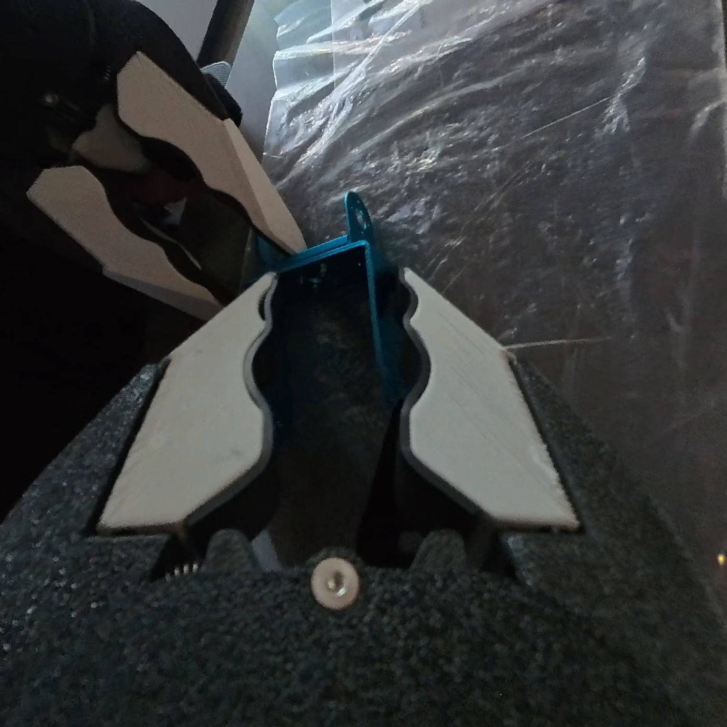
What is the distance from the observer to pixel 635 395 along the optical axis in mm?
121

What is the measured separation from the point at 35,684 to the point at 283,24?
278mm

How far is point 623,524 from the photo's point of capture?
6.8 cm

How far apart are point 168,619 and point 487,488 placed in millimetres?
48

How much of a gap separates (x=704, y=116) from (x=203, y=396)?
0.158 m

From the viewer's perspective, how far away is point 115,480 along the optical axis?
68 millimetres

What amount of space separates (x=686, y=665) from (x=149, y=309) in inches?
9.49

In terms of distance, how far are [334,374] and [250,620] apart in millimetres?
115

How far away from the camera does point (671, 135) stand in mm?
123

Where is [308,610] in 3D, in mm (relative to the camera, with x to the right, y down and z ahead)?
(-7, 29, 53)

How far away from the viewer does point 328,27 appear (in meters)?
0.193

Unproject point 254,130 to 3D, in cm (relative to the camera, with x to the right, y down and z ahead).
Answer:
(-6.0, -12.7, 20.8)

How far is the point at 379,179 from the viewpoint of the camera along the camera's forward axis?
0.167 metres

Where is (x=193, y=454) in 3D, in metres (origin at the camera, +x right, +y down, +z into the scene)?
(-0.030, 0.015, 0.073)

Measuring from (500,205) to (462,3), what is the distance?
3.82 inches

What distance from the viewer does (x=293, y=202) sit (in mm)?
187

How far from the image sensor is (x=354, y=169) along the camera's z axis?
0.570 feet

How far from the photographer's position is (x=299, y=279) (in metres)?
0.159
